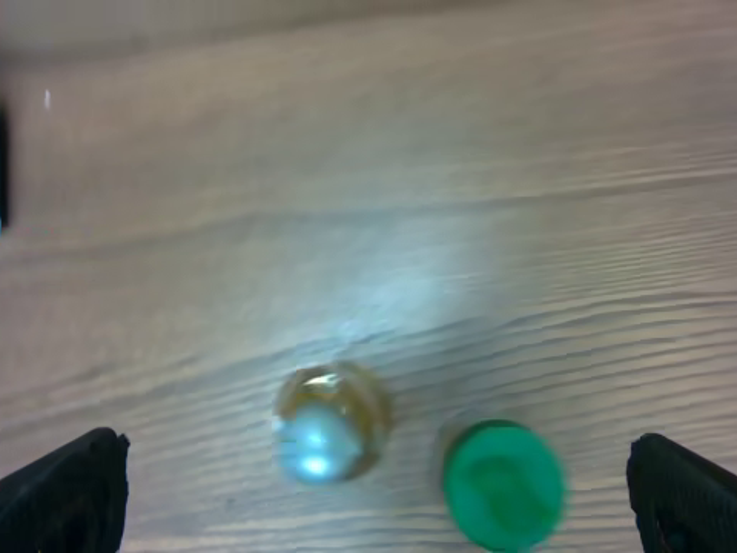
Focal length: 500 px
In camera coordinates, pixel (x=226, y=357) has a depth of 370 mm.
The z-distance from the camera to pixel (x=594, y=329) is 356 mm.
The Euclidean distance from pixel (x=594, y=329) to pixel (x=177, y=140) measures 351 mm.
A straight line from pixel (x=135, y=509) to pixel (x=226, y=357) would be 122 mm long.
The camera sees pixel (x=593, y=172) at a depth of 374 mm.
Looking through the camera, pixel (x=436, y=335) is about 363 mm away.
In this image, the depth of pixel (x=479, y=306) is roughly 364 mm.
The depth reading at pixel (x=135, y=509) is 357 mm.
